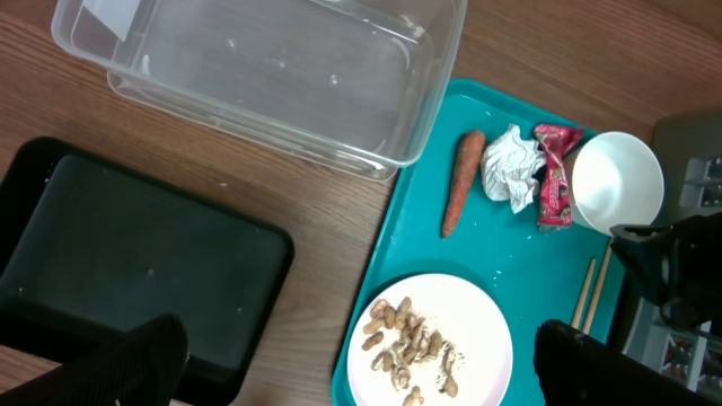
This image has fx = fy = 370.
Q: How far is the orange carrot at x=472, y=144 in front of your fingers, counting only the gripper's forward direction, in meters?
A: Around 0.33m to go.
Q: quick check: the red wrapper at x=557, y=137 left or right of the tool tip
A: For the red wrapper at x=557, y=137, it's right.
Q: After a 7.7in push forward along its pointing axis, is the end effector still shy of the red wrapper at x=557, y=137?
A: Yes
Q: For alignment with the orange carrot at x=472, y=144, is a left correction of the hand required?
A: No
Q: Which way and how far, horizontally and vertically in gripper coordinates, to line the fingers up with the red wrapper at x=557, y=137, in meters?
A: The in-plane displacement from the gripper axis to the red wrapper at x=557, y=137 amounts to 0.23m to the right and 0.04m down.
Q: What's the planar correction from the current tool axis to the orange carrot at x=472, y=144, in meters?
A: Move the gripper 0.12m to the right and 0.05m down.
